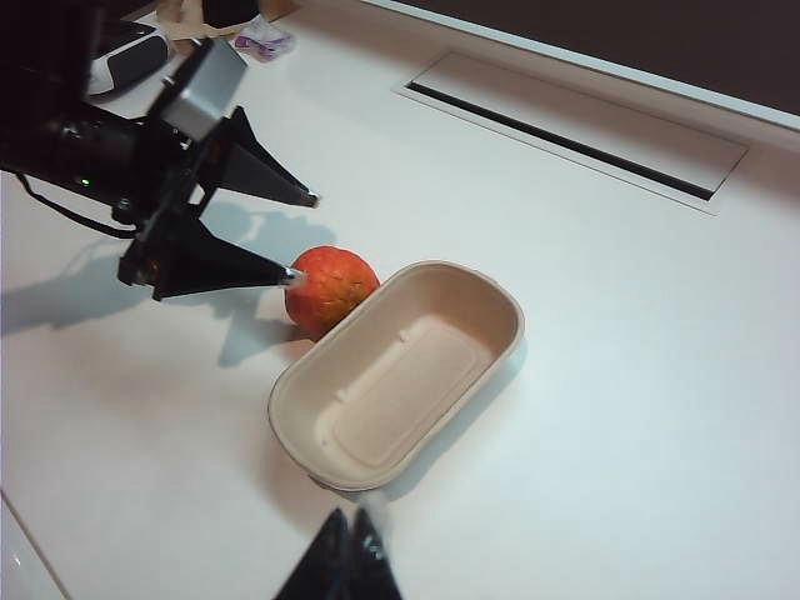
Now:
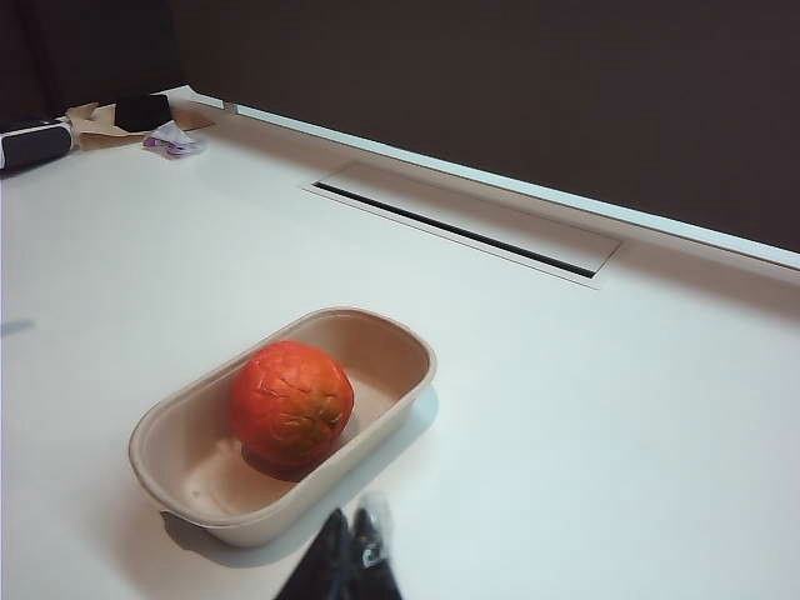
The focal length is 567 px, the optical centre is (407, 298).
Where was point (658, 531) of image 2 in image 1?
[737, 494]
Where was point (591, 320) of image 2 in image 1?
[699, 255]
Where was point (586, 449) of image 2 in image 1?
[676, 406]
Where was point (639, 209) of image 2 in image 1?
[772, 107]
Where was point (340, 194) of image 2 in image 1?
[435, 97]
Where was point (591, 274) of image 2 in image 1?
[709, 195]
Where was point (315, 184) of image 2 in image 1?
[408, 85]
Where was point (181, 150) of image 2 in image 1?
[272, 51]
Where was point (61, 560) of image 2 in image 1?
[226, 493]
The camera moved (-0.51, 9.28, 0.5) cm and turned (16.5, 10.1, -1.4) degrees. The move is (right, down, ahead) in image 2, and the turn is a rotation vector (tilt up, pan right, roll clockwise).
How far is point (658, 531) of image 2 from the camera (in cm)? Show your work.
In image 1: (737, 494)
Lens distortion: small
Corrected for the turn = (737, 494) rotated by (-16.5, -10.1, 1.4) degrees = (645, 683)
Shift in y = 683 − 531 = 152 px
Pixels from centre = 683 − 298 = 385 px
Depth = (focal length × move down − pixels from centre × move ahead) / shift = (567 × 9.28 − 385 × 0.5) / 152 = (5261.76 − 192.5) / 152 = 5069.26 / 152 = 33.4 cm
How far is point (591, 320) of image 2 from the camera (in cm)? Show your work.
In image 1: (699, 255)
Lens distortion: small
Corrected for the turn = (699, 255) rotated by (-16.5, -10.1, 1.4) degrees = (585, 424)
Shift in y = 424 − 320 = 104 px
Pixels from centre = 424 − 298 = 126 px
Depth = (focal length × move down − pixels from centre × move ahead) / shift = (567 × 9.28 − 126 × 0.5) / 104 = (5261.76 − 63) / 104 = 5198.76 / 104 = 50.0 cm
